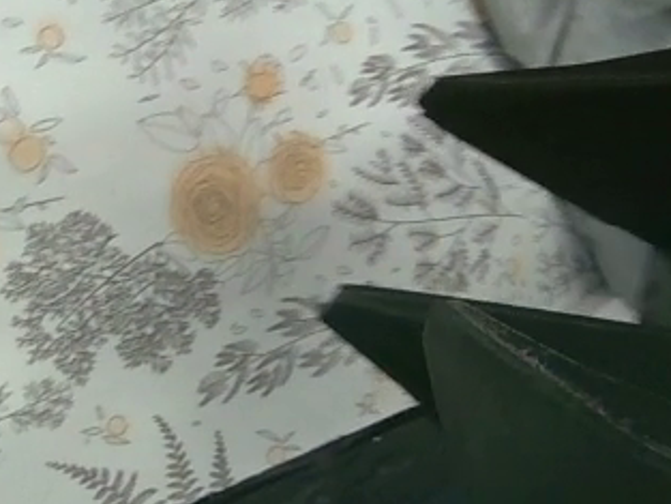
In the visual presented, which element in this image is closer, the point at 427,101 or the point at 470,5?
the point at 427,101

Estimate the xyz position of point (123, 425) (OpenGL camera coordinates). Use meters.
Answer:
(-0.077, -0.063, -0.298)

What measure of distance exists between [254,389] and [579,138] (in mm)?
164

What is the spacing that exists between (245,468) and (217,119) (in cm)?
13.8

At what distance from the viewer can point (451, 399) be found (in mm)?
146

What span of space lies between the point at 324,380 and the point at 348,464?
0.127 feet

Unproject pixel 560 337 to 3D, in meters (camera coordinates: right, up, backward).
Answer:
(0.042, -0.016, -0.169)

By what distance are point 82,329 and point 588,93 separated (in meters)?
0.178

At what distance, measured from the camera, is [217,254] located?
1.063ft

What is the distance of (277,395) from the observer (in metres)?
0.343

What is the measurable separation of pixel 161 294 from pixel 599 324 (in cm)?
17.9

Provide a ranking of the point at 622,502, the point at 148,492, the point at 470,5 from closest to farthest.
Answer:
the point at 622,502 < the point at 148,492 < the point at 470,5

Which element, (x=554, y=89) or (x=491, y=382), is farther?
(x=554, y=89)

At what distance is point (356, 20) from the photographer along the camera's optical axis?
1.208ft

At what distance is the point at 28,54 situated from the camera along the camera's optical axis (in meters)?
0.273

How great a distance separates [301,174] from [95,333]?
11.0 centimetres

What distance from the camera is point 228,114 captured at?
0.326 metres

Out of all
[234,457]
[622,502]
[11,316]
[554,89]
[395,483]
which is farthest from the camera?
[395,483]

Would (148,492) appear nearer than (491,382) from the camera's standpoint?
No

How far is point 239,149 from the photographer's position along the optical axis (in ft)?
1.081

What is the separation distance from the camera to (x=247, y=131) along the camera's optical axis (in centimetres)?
33.2

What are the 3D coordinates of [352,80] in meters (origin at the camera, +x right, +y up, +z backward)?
(0.007, 0.074, -0.367)

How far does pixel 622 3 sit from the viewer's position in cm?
42.0
